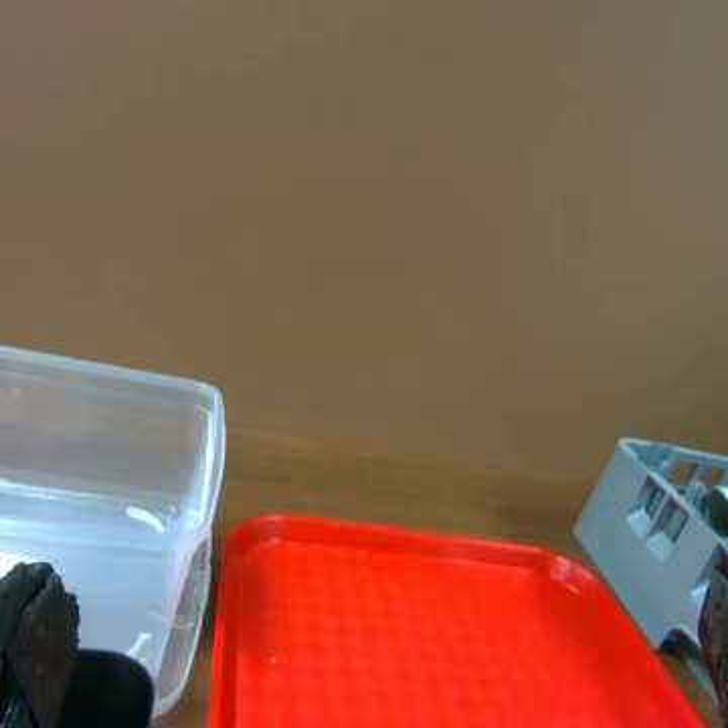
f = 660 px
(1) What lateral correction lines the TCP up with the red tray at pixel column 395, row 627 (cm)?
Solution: right: 0.4
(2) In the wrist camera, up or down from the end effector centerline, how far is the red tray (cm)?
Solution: down: 27.1
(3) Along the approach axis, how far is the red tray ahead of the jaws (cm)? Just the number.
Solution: 24.0
